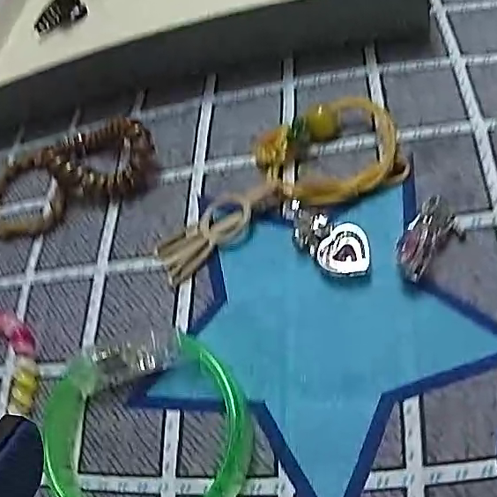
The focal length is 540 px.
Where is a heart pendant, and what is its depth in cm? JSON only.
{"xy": [344, 255], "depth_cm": 18.7}
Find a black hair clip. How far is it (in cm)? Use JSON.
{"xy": [64, 9], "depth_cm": 31.7}
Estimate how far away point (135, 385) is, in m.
0.187
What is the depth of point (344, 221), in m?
0.197
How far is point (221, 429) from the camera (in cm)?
17.1
